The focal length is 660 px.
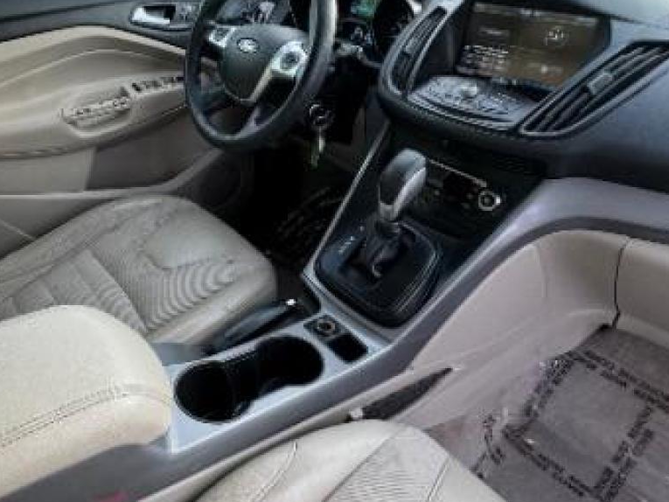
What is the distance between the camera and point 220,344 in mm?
1113

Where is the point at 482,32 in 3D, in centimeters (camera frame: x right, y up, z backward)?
(27, 40, -123)

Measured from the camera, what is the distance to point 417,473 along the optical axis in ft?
2.83

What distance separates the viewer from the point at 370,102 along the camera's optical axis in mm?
1519

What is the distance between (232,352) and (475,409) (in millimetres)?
545

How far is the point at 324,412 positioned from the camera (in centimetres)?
100

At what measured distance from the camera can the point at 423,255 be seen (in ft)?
3.77

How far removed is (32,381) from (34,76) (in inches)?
47.9

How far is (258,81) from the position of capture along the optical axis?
133 centimetres

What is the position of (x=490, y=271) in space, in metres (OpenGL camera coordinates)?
(0.24, -0.03, -1.10)

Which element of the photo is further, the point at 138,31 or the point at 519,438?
the point at 138,31

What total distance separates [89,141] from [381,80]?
82 centimetres

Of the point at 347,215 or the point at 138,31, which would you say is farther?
the point at 138,31

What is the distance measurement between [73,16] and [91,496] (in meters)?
1.33

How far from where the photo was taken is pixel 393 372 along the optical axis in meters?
1.10

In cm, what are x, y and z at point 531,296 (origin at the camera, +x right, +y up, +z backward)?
(32, -7, -118)

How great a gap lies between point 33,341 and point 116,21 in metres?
1.26

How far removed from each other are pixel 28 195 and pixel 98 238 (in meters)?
0.40

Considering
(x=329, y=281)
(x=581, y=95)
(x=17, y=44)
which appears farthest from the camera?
(x=17, y=44)

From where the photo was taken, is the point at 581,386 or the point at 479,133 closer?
the point at 479,133

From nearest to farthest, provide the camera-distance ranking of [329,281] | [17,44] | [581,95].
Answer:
[581,95], [329,281], [17,44]

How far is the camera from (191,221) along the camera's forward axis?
4.48 ft

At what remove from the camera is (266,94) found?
1357 millimetres
